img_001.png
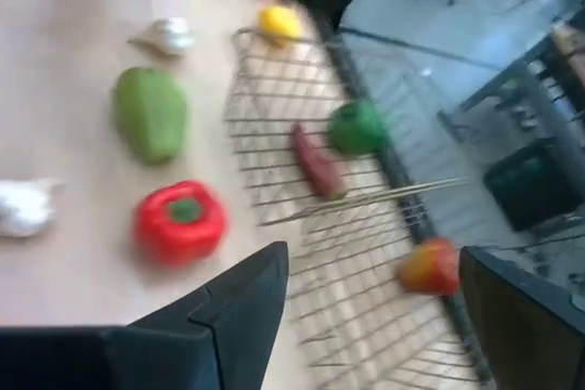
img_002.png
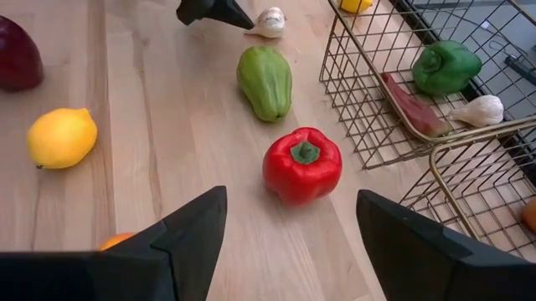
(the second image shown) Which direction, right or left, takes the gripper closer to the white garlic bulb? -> right
